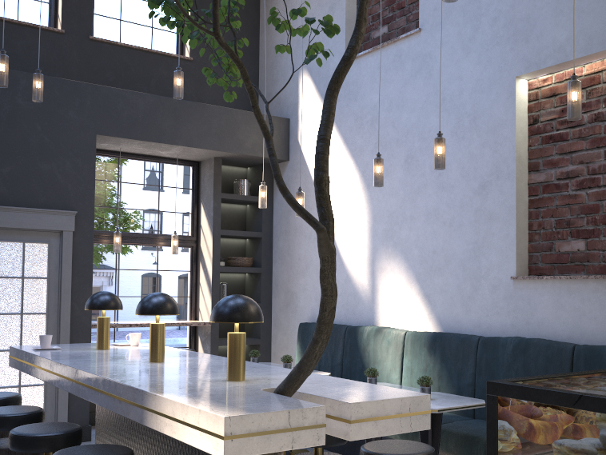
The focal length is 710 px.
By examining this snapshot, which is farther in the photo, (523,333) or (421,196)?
(421,196)

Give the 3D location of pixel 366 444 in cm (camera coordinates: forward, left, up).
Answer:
(345, -31, -107)

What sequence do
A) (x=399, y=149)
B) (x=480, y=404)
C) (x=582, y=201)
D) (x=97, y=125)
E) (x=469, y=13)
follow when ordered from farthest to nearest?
(x=97, y=125) > (x=399, y=149) > (x=469, y=13) > (x=582, y=201) > (x=480, y=404)

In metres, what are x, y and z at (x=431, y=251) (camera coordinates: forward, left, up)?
(6.29, -1.15, -0.21)

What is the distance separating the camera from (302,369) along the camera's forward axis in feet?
9.58

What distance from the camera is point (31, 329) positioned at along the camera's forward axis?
6704 millimetres

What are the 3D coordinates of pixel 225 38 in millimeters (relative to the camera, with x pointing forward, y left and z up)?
(8887, 953, 2318)

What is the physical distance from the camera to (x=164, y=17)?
3.21 metres

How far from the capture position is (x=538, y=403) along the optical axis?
4.69 feet

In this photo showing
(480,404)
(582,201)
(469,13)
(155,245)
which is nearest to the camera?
(480,404)

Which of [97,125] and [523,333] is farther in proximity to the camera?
[97,125]

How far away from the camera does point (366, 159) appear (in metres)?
7.16

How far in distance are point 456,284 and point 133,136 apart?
362cm

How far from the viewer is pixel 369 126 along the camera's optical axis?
7.15 meters

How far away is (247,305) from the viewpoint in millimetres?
3392

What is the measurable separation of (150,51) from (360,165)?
2929 mm

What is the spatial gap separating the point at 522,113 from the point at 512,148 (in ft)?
0.97

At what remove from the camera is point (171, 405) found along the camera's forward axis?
2.85 m

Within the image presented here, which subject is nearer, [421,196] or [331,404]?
[331,404]

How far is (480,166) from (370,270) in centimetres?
168

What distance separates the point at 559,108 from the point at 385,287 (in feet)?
7.70

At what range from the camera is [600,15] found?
5000mm

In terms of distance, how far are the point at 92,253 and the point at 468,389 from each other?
12.6 ft
